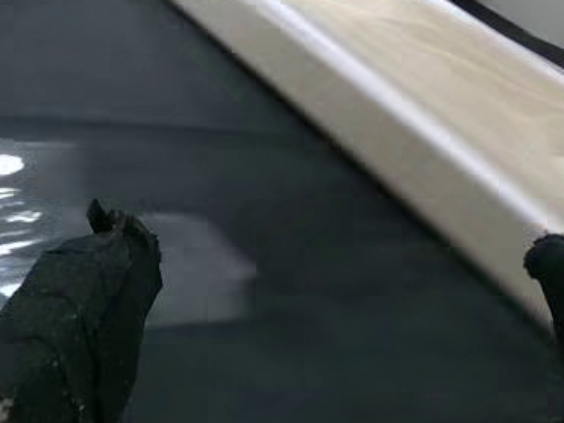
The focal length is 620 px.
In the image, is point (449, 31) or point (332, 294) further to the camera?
point (449, 31)

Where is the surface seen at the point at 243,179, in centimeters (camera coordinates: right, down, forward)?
(-1.6, -1.4, 26.3)

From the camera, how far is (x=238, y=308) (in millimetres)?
196

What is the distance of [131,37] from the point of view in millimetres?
351

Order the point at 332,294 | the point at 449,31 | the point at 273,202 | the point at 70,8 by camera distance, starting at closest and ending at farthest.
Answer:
1. the point at 332,294
2. the point at 273,202
3. the point at 70,8
4. the point at 449,31

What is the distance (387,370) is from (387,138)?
13.8 centimetres

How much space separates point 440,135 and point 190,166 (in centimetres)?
11.7

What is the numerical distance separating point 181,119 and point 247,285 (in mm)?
113

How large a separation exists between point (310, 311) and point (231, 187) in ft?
0.236

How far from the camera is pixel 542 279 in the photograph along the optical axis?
102 mm

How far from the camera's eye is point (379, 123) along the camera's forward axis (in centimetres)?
30.4

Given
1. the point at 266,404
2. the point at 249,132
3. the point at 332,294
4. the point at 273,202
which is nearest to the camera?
the point at 266,404

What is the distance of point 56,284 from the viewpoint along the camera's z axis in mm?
78

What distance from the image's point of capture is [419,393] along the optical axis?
190mm

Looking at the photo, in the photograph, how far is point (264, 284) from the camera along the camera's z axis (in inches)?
8.23

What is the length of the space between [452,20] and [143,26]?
1.063ft

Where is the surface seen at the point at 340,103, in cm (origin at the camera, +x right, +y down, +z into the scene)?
(3.1, -5.7, 32.3)

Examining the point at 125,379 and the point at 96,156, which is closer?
the point at 125,379

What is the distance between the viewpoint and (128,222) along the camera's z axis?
97mm

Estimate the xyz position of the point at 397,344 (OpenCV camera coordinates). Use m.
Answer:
(0.039, 0.044, 0.206)

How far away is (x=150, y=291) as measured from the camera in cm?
9.6

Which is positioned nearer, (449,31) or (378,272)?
(378,272)

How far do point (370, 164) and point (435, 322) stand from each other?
105mm
